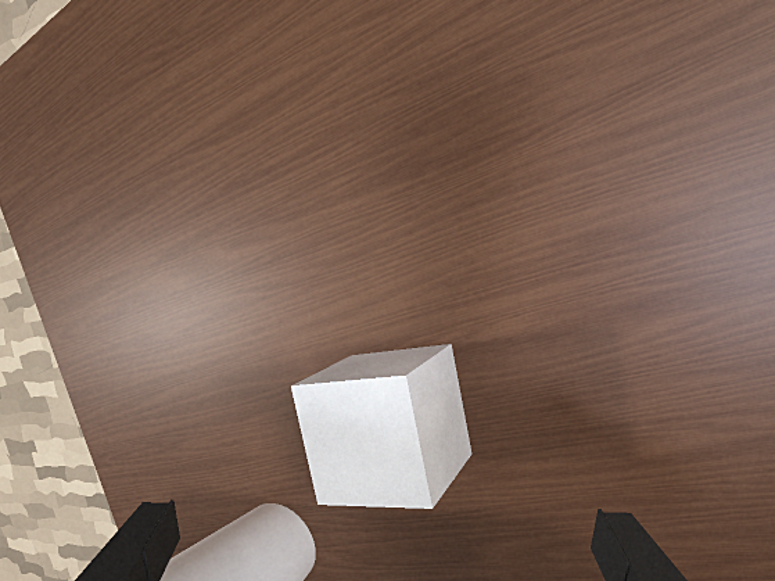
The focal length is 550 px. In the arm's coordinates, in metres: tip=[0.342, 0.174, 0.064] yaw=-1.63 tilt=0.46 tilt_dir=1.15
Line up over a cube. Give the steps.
Cube: pixel (384, 427)
Going straight down, the gripper lands at: (494, 391)
Gap right in the image: about -0.029 m
Gap up in the image: about -0.003 m
Image right, in the arm's axes = (cos(yaw), sin(yaw)) = (cos(-1.63), sin(-1.63)) = (-0.059, -0.998)
Image up, in the arm's axes = (-sin(yaw), cos(yaw)) = (0.998, -0.059)
Move = gap right * image right + gap up * image up = -0.029 * (-0.059, -0.998) + (-0.003) * (0.998, -0.059) = (-0.001, 0.029) m
New position = tip + move = (0.342, 0.174) + (-0.001, 0.029) = (0.341, 0.203) m
Length of the move = sqrt((-0.001)^2 + 0.029^2) = 0.029 m
Lined up before the move (within 0.02 m)? 0.029 >= 0.02, so no
